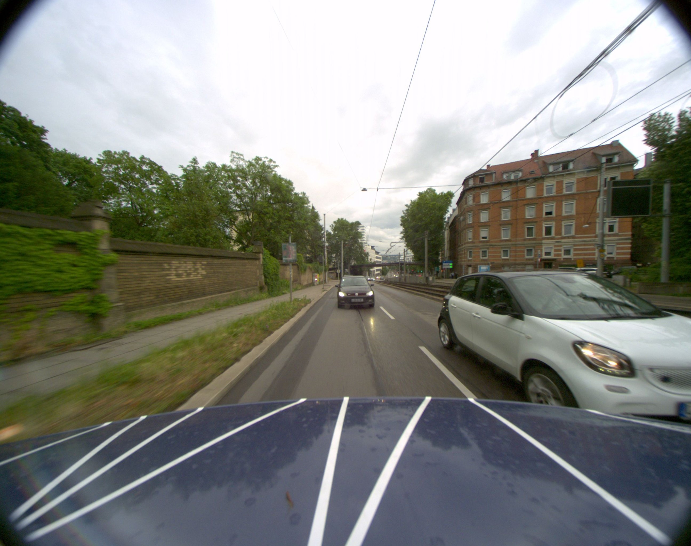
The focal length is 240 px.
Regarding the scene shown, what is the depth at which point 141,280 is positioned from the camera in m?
6.66

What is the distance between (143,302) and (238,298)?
483cm

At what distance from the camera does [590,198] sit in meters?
37.2

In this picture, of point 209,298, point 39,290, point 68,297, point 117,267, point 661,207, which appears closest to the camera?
point 39,290

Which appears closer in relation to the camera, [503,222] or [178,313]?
[178,313]

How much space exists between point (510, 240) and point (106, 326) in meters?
50.4

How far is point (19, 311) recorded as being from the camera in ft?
14.0

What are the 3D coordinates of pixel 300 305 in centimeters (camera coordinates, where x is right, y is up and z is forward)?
(-207, -134, 1075)

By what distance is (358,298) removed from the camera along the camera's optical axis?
1136cm

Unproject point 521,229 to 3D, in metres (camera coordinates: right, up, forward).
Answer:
(29.65, 7.93, 41.28)

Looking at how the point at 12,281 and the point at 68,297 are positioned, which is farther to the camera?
the point at 68,297

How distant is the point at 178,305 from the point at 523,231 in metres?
49.3

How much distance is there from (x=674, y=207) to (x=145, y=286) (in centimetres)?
2932

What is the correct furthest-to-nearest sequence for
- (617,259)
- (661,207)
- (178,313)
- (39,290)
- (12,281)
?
(617,259) > (661,207) > (178,313) > (39,290) > (12,281)

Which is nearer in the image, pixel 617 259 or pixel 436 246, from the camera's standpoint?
pixel 617 259

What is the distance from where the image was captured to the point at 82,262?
5.17 m

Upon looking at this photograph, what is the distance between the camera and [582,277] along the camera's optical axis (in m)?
34.1

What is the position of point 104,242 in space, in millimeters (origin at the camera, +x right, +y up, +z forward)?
(-5569, 768, 5585)

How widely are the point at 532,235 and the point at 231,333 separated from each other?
49.7 metres

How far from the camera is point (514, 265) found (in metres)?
41.9

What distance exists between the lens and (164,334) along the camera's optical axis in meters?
6.27

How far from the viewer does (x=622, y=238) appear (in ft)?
117

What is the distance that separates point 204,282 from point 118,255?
3387 millimetres
